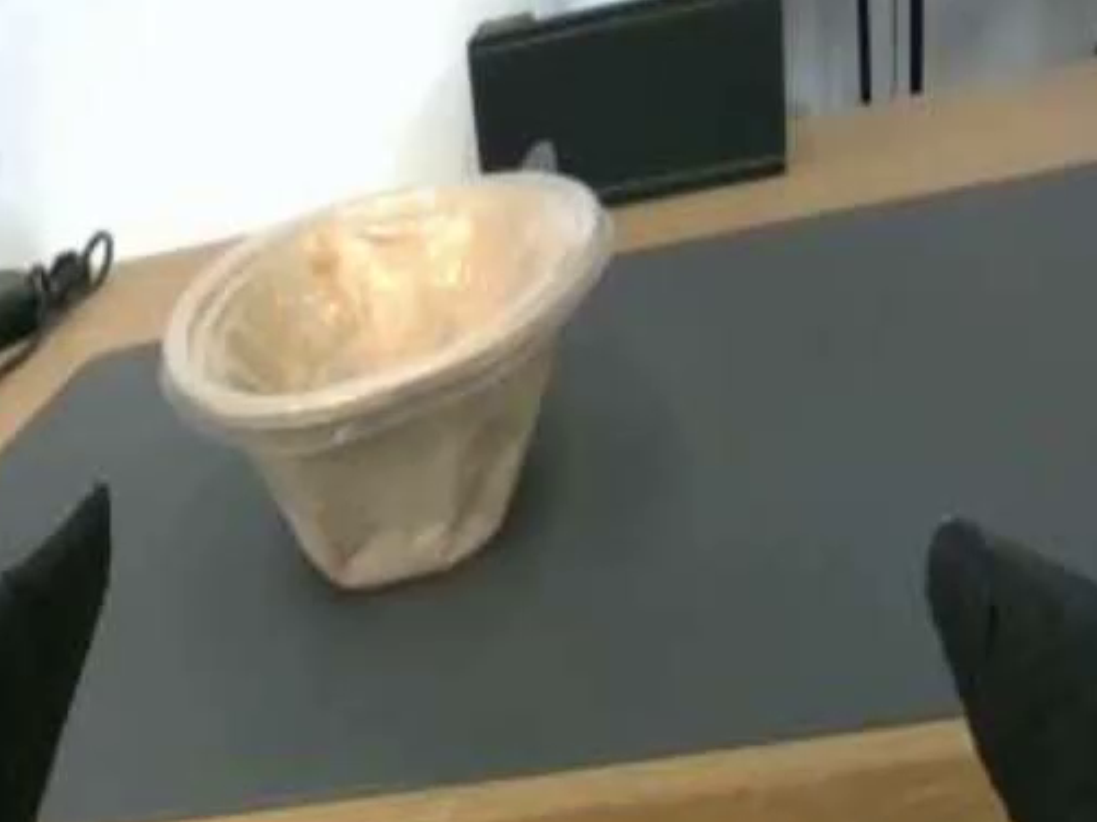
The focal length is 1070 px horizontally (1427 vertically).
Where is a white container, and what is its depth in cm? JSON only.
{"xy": [372, 458], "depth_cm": 30.6}
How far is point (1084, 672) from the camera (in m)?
0.097
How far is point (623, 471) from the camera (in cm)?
38.9
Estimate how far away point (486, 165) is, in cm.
68.9
